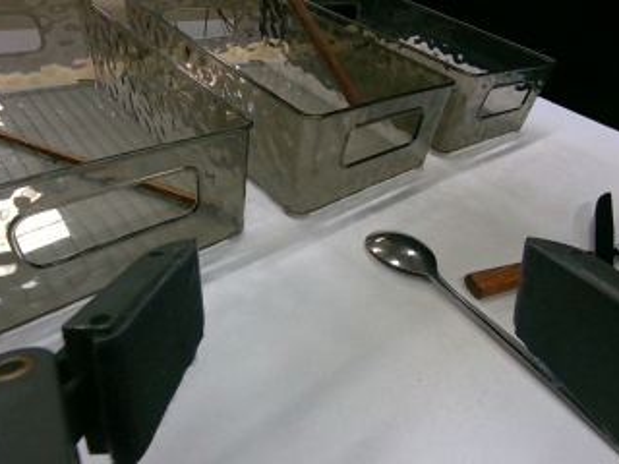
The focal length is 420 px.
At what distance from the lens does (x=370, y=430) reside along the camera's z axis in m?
0.184

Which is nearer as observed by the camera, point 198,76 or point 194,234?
point 194,234

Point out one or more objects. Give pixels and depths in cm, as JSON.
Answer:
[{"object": "spoon", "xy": [457, 290], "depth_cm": 25.7}]

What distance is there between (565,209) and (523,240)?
7.6 cm

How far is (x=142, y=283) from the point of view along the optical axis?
0.238 ft

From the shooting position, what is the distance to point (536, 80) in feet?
1.312

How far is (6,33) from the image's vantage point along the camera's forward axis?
0.345 meters

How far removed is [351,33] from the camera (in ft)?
1.282

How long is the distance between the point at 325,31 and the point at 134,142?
21.6 cm

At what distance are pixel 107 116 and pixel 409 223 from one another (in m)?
0.263

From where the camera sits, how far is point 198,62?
31.1 cm

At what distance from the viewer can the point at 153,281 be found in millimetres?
73

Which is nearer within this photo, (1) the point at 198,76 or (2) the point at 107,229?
(2) the point at 107,229

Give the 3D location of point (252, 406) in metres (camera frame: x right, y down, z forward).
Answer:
(-0.025, 0.077, 0.186)

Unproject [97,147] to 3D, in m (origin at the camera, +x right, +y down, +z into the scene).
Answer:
(-0.159, -0.063, 0.321)

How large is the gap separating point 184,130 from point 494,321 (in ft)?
0.757

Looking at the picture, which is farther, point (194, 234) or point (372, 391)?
point (194, 234)

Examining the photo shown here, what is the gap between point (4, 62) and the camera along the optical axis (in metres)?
0.354
